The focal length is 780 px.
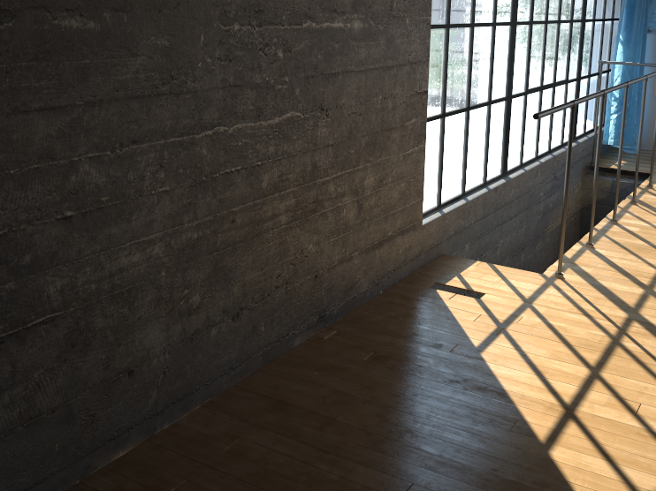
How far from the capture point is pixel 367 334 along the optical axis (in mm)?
3054

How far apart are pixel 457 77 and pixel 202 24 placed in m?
26.8

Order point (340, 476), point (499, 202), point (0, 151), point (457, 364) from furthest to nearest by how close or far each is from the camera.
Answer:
point (499, 202), point (457, 364), point (340, 476), point (0, 151)

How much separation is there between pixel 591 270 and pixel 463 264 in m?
0.62

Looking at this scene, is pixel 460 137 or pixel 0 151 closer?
pixel 0 151

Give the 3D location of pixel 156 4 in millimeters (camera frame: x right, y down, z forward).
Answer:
(-457, -640, 2045)

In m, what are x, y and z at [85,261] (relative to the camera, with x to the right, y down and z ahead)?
(-0.61, 0.04, 2.03)

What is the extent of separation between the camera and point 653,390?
2643 millimetres

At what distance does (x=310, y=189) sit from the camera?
9.32 feet

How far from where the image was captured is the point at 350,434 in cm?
238

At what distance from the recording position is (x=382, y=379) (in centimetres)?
271

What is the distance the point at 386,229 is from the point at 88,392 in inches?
63.5

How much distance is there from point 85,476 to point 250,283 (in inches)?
30.1

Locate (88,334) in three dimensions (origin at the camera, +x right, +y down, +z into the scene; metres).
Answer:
(-0.62, 0.23, 2.09)

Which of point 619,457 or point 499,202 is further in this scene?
point 499,202

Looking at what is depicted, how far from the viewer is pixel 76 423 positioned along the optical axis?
2121 millimetres

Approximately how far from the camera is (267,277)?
272cm

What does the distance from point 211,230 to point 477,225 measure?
2257mm

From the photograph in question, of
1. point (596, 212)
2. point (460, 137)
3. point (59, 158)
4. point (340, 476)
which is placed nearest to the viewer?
point (59, 158)

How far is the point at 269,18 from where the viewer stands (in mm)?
2449

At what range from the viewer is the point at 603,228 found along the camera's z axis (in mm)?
4451

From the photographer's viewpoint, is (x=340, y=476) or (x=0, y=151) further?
(x=340, y=476)

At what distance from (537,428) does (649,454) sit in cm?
32
